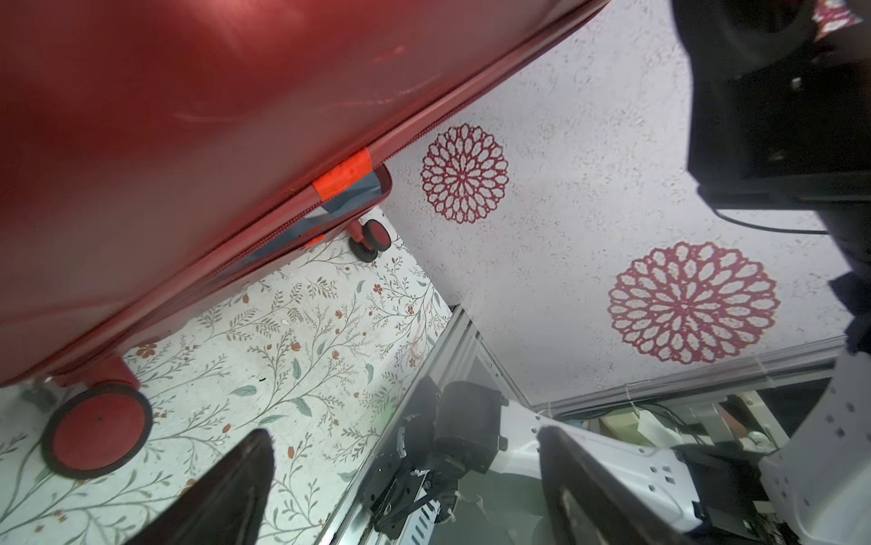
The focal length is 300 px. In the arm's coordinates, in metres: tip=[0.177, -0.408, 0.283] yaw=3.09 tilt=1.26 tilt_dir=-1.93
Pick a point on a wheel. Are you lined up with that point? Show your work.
Wheel: at (94, 434)
Spot straight below the gripper: (189, 496)
Gap right in the image ≈ -0.080 m
Gap up in the image ≈ 0.030 m
Image right, in the arm's axes = (cos(yaw), sin(yaw)) = (cos(3.09), sin(3.09)) = (-0.999, 0.052)
Image up, in the arm's axes = (-sin(yaw), cos(yaw)) = (-0.052, -0.999)
Move = gap right × image right + gap up × image up = -0.080 × (-0.999, 0.052) + 0.030 × (-0.052, -0.999) = (0.078, -0.034) m
New position = tip + move = (0.177, -0.408) + (0.078, -0.034) = (0.255, -0.442) m
Length of the move = √(0.078² + (-0.034)²) = 0.085 m
Lined up (within 0.02 m)? 0.085 ≥ 0.02, so no
